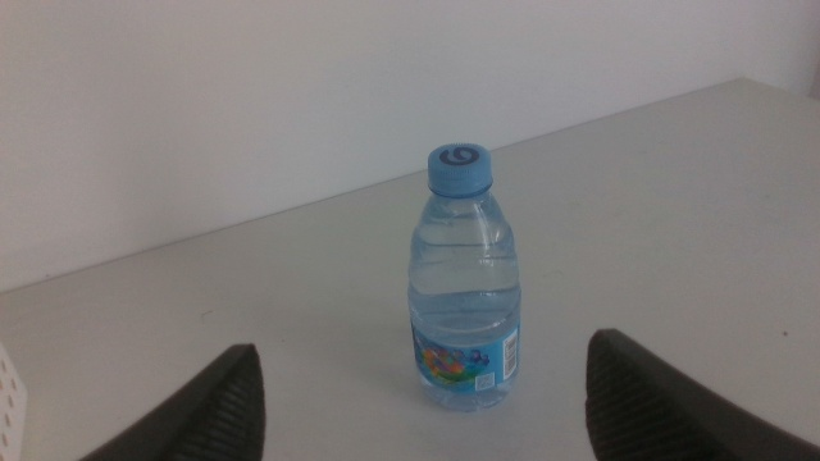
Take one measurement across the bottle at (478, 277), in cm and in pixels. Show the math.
True span ≈ 6.3 cm
Edges: (408, 277), (519, 277)
Span in pixels = 519 - 408 = 111 px
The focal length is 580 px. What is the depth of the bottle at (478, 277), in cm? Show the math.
Distance = focal length × true span / span in pixels = 580 × 6.3 / 111 = 32.9 cm
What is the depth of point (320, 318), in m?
0.449
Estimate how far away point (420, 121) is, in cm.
58.7
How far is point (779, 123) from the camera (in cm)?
65.7
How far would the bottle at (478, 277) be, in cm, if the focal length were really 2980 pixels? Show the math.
Distance = focal length × true span / span in pixels = 2980 × 6.3 / 111 = 169.1 cm
